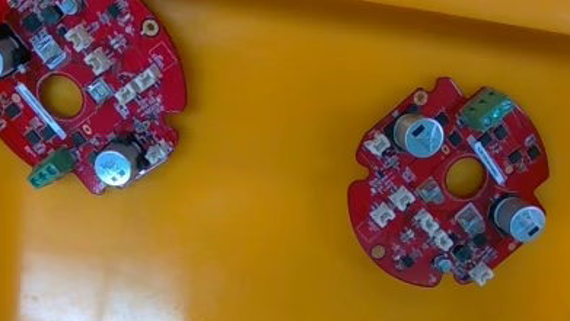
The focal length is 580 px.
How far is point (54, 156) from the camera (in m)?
0.241
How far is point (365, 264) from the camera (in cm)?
27.5
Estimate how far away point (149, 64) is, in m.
0.225
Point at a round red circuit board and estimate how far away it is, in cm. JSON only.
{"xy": [408, 219], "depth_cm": 25.0}
